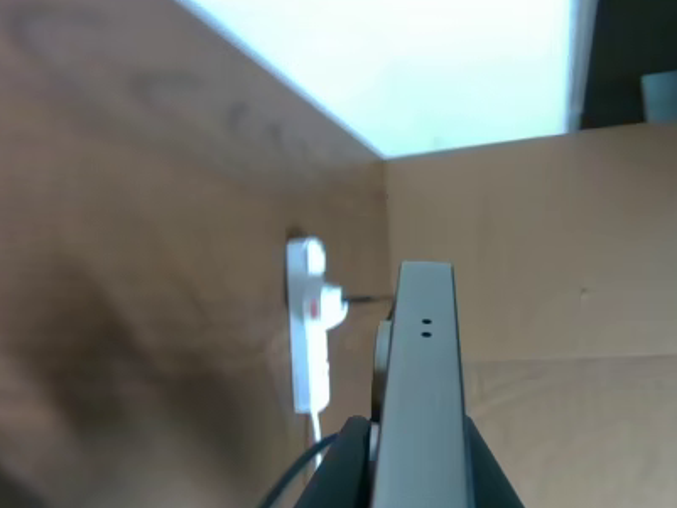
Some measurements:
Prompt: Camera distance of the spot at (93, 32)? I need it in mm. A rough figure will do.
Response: The depth is 425 millimeters.

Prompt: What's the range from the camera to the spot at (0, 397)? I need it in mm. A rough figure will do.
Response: About 339 millimeters from the camera.

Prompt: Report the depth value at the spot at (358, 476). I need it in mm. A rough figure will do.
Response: Roughly 72 millimeters from the viewpoint.

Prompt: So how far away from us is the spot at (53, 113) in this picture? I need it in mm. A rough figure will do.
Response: Maybe 387 millimeters.

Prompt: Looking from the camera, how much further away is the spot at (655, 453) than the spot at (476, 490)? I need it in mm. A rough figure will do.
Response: Estimated 784 millimeters.

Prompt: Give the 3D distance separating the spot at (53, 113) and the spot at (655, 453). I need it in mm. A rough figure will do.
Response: My estimate is 952 millimeters.

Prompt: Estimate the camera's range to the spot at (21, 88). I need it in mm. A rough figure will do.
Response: Somewhere near 366 millimeters.

